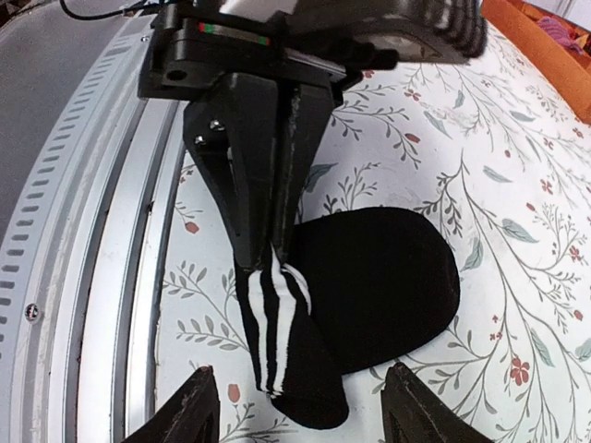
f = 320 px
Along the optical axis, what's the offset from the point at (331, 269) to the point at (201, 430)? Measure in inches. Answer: -2.9 inches
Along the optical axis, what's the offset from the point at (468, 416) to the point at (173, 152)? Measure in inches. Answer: 2.9 inches
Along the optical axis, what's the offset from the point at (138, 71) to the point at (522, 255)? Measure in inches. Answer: -3.0 inches
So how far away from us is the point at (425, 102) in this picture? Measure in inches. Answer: 9.0 inches
